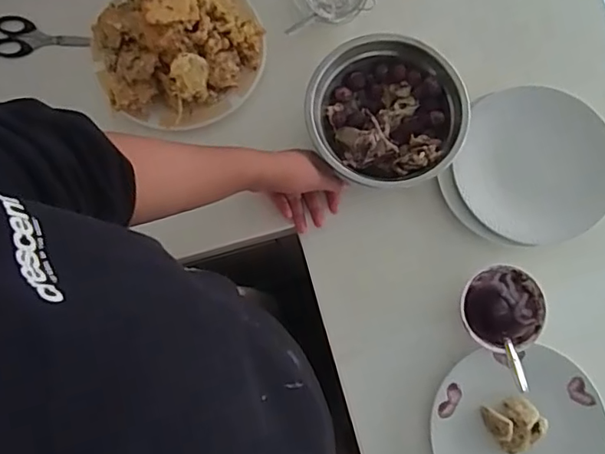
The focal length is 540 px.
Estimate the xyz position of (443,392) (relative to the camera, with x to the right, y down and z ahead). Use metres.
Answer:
(0.167, 0.196, 0.631)

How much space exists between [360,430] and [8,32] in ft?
2.287

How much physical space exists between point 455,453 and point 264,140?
0.450 m

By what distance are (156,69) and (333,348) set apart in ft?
1.342

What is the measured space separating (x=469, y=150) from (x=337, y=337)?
295mm

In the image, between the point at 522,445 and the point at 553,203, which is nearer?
the point at 522,445

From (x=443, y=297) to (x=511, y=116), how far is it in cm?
25.7

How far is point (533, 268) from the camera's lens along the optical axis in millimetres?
653

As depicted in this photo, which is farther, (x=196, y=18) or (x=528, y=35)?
(x=528, y=35)

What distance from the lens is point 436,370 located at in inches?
25.38

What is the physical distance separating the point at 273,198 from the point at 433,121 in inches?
8.93

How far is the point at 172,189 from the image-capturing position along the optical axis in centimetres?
53.8

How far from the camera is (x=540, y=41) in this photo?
0.777m

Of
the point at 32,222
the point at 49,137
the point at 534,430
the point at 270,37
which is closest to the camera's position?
the point at 32,222

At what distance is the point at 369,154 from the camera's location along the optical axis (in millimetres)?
655

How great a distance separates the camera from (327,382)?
1.504 metres

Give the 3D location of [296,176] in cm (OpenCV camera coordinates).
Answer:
(-0.7, -5.8, 62.8)

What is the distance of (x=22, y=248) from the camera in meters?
0.249

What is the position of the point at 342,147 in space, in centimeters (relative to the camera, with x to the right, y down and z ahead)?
(5.1, -10.1, 68.9)

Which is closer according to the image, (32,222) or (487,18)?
(32,222)

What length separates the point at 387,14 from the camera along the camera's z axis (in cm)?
80.0

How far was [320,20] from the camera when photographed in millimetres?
712

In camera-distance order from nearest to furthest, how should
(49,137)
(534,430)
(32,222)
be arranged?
1. (32,222)
2. (49,137)
3. (534,430)
